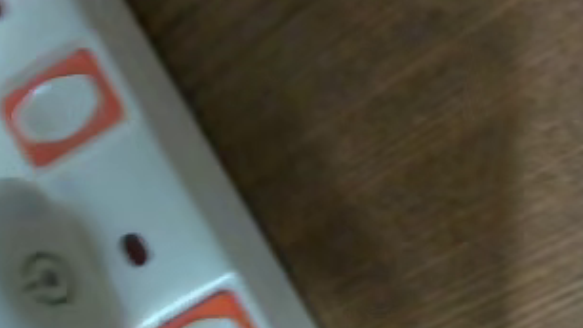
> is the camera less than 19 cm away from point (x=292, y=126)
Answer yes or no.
yes
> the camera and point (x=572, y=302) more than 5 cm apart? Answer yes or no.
yes
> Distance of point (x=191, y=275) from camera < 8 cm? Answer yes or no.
no
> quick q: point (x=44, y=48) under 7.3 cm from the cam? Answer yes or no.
no
